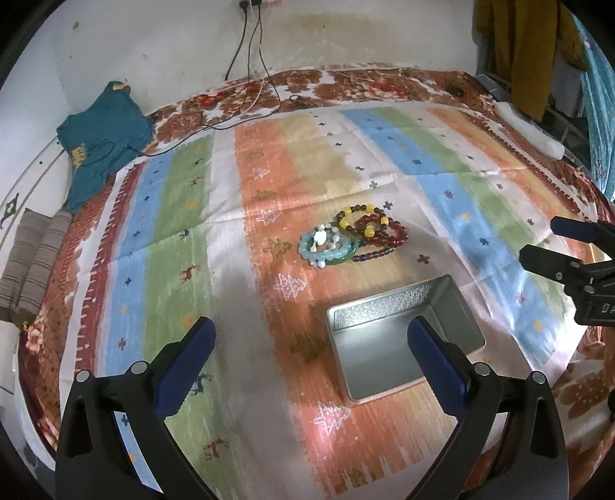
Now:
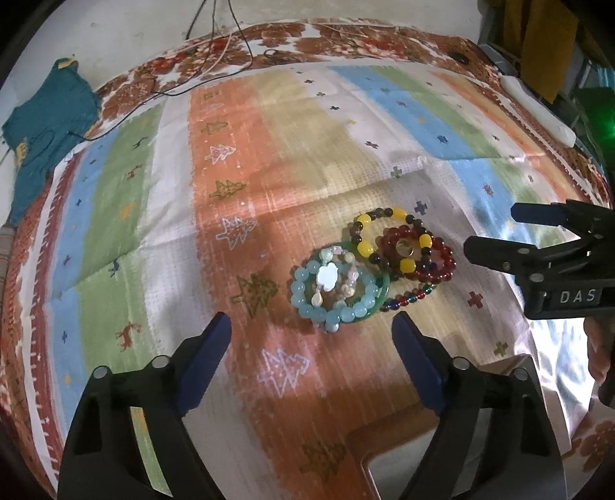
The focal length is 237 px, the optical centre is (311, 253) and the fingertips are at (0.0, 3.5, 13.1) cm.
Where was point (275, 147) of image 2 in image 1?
[296, 170]
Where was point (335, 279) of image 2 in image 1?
[324, 239]
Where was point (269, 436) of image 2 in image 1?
[274, 322]
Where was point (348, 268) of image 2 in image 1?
[333, 235]
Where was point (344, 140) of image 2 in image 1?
[340, 166]
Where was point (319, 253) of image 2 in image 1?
[316, 226]
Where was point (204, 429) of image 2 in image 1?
[233, 319]
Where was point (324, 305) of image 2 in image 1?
[317, 251]
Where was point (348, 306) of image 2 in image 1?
[331, 252]
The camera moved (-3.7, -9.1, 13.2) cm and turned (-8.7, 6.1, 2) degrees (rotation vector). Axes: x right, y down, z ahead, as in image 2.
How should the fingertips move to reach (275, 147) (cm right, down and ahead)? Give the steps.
Same point in image 1: (296, 170)
Lens distortion: too large to triangulate
Estimated depth ≈ 28.0 cm
Right of the camera ≈ -4.7 cm
Down from the camera ≈ -13.6 cm
From the fingertips = (right, down, depth) − fingertips = (-4.7, -13.6, 28.0) − (0.0, 3.5, 13.1) = (-4.7, -17.1, 14.9) cm
Would the fingertips close on that exact spot? no
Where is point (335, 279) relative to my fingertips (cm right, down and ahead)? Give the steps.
Same point in image 1: (324, 239)
Lens distortion: small
With the camera's turn undone = (324, 239) rotated by (8.7, -6.1, -2) degrees = (298, 202)
Disparity in y = 202 − 279 = -77 px
Pixels from centre = 202 − 253 = -51 px
Depth = (focal length × move down − pixels from centre × move ahead) / disparity = (237 × (-9.1) − (-51) × 13.2) / (-77) = (-2156.7 − (-673.2)) / (-77) = -1483.5 / (-77) = 19.3 cm
Right of the camera = (x − centre x) × depth / focal length = (335 − 311) × 19.3 / 237 = 2.0 cm
Down from the camera = (y − centre y) × depth / focal length = (279 − 253) × 19.3 / 237 = 2.1 cm
From the fingertips = (right, down, depth) − fingertips = (2.0, 2.1, 19.3) − (0.0, 3.5, 13.1) = (2.0, -1.4, 6.2) cm
Would the fingertips close on that exact spot? no
